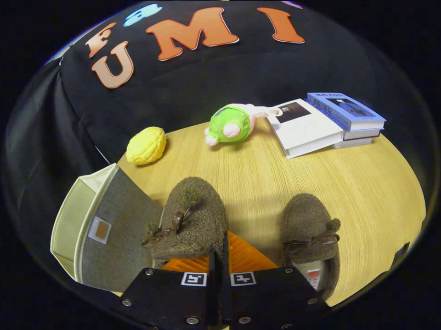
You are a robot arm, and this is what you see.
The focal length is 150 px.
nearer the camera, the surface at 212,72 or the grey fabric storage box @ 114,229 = grey fabric storage box @ 114,229
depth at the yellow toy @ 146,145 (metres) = 0.460
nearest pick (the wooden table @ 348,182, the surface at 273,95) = wooden table @ 348,182
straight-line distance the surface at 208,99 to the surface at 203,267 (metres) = 0.685
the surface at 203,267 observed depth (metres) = 0.076
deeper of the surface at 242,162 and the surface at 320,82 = surface at 320,82
